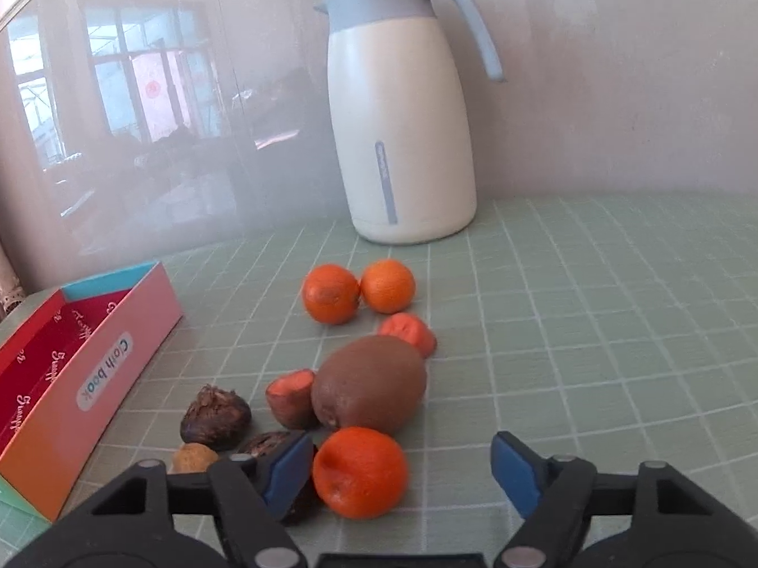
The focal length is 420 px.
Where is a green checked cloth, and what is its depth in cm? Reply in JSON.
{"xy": [637, 324], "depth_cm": 24.3}
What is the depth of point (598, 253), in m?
0.32
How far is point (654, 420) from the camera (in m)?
0.18
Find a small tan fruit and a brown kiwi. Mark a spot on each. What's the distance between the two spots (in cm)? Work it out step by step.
Small tan fruit: pixel (196, 457), depth ≈ 18.4 cm
Brown kiwi: pixel (370, 390), depth ≈ 18.4 cm
Gap in the image plane ≈ 9.5 cm
Depth gap = 18.4 − 18.4 = 0.0 cm
Distance = √(gap in the image plane² + depth gap²) = √(9.5² + 0.0²) = 9.5 cm
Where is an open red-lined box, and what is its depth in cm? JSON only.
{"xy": [69, 375], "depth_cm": 20.9}
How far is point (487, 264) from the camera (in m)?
0.33
